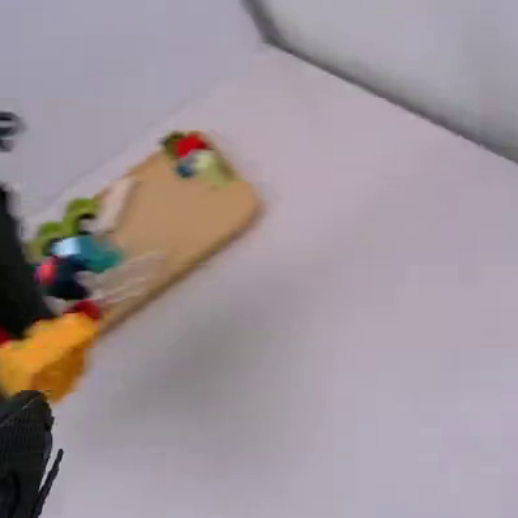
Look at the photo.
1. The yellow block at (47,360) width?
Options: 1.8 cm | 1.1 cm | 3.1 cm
3.1 cm
